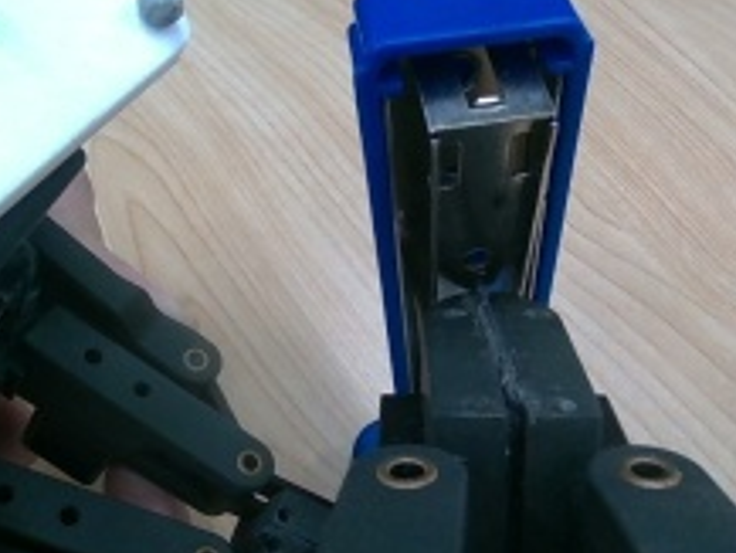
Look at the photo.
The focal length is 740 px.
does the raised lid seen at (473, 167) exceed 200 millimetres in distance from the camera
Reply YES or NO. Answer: NO.
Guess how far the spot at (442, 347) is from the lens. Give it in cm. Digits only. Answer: 9.1
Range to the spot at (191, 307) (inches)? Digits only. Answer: 9.1
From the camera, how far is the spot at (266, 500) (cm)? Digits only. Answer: 13.8
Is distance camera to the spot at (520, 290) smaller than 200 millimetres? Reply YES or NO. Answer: YES.
